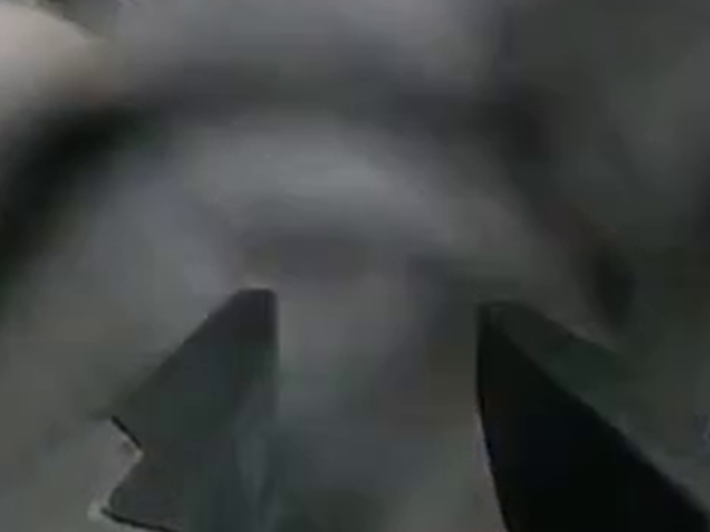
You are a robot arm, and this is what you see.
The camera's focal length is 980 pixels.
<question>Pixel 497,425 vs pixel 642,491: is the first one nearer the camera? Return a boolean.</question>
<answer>false</answer>
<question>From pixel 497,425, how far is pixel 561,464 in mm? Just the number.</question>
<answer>16</answer>
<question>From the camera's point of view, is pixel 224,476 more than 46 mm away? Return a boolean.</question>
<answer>true</answer>
